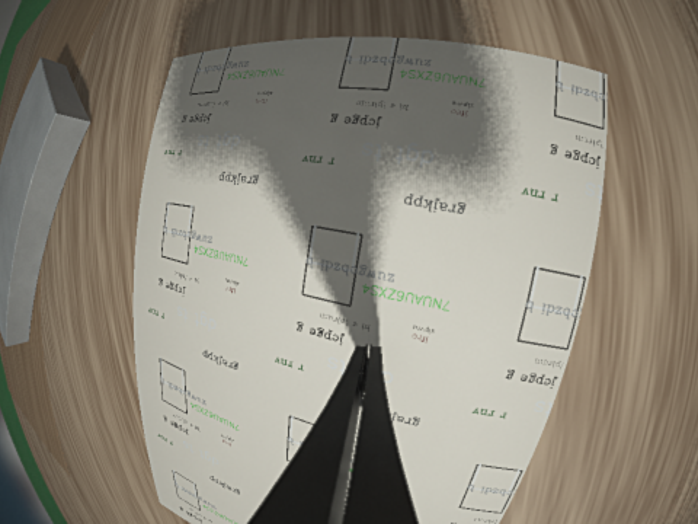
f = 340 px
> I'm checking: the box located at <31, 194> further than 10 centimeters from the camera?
yes
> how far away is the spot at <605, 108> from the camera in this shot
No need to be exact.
The camera is 9 centimeters from the spot at <605, 108>.
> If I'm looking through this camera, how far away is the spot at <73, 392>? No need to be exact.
The depth is 21 centimeters.
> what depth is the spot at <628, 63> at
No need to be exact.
That's 8 centimeters.
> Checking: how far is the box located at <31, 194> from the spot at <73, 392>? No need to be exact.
Just about 16 centimeters.
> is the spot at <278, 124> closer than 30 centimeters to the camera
yes
